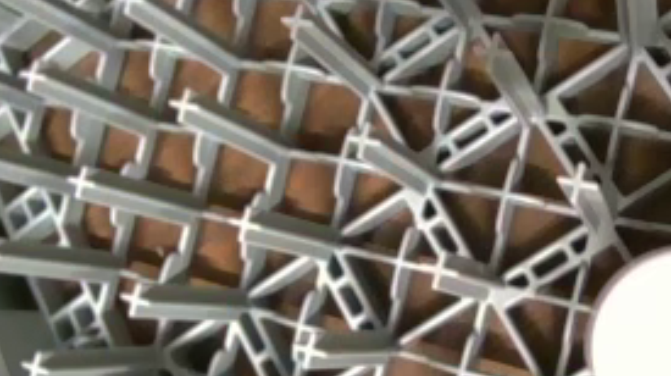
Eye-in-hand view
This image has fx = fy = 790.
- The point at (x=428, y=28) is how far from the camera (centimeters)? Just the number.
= 35.7
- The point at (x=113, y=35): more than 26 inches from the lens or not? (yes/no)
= No.
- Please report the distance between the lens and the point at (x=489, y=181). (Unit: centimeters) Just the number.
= 34.1
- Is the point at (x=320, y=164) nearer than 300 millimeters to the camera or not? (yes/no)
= No.
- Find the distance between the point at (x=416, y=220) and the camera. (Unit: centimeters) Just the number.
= 34.3
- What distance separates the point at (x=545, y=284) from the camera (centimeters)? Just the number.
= 31.8
